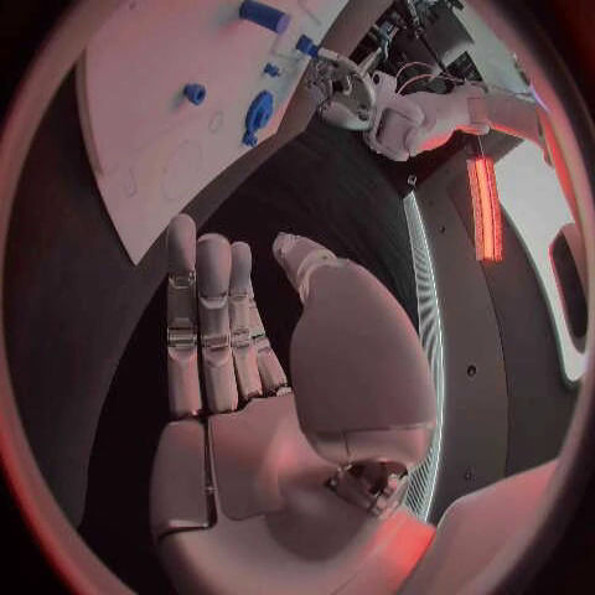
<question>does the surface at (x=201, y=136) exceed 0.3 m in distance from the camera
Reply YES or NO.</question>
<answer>NO</answer>
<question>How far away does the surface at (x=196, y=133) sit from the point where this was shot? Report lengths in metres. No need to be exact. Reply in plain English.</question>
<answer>The camera is 0.13 m from the surface at (x=196, y=133).</answer>
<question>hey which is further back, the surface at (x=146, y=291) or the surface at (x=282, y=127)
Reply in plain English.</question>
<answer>The more distant is the surface at (x=282, y=127).</answer>
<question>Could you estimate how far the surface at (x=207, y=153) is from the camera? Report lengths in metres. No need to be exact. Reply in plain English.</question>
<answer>0.18 m.</answer>
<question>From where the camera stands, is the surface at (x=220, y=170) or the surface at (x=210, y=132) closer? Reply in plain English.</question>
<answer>Closer: the surface at (x=210, y=132)</answer>
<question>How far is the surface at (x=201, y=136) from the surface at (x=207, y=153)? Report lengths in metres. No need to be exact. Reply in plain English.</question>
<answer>Roughly 0.03 m in a straight line.</answer>
